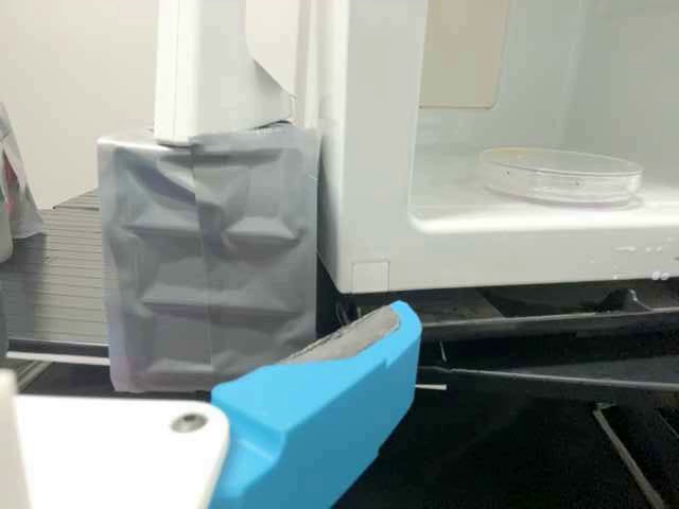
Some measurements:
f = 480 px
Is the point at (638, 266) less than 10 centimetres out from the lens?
no

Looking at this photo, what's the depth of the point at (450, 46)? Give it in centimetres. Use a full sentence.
In camera coordinates, the point at (450, 46) has a depth of 45.5 centimetres.

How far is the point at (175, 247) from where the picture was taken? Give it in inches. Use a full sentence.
The range from the camera to the point at (175, 247) is 8.6 inches.

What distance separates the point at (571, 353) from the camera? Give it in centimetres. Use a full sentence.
The point at (571, 353) is at a depth of 26.3 centimetres.

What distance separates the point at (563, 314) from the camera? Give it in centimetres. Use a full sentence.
Looking through the camera, the point at (563, 314) is about 26.4 centimetres away.

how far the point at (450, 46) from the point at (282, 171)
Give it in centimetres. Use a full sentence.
Measured in 3D, the distance from the point at (450, 46) to the point at (282, 171) is 32.1 centimetres.

